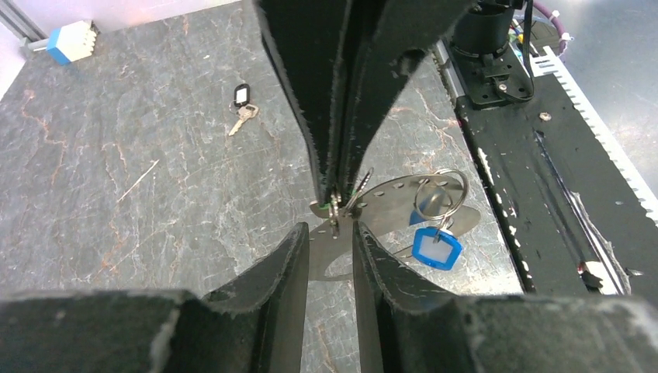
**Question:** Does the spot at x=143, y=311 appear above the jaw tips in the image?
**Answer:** no

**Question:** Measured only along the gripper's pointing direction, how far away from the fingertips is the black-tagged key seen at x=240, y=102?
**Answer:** 29.3 cm

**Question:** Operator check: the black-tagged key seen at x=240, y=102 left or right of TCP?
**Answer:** left

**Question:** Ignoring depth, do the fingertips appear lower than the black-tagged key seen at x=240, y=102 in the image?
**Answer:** yes

